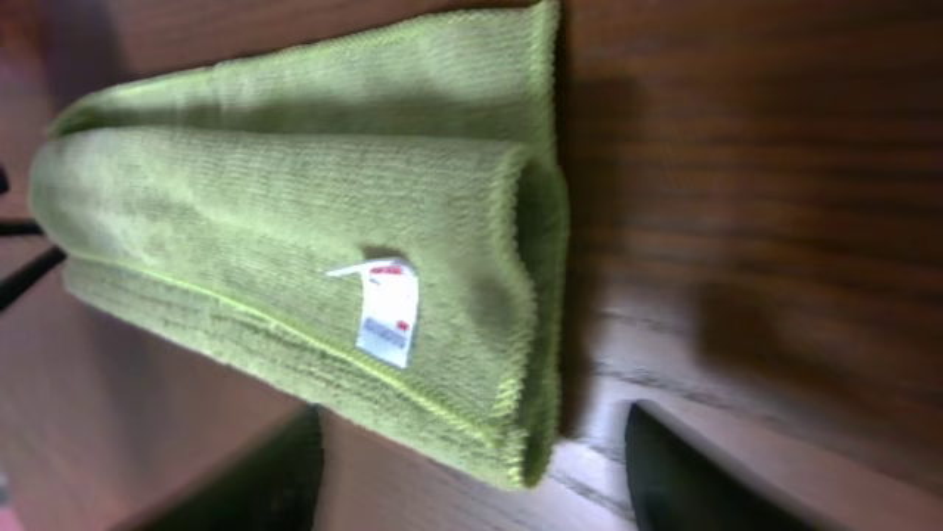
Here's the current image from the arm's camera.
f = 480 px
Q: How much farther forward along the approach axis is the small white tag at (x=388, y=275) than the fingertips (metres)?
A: 0.046 metres
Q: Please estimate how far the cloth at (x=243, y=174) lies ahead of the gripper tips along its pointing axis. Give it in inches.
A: 2.9 inches
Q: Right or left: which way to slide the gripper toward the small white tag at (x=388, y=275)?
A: left
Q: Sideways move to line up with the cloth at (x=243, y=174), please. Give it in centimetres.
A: 7.0 centimetres to the left
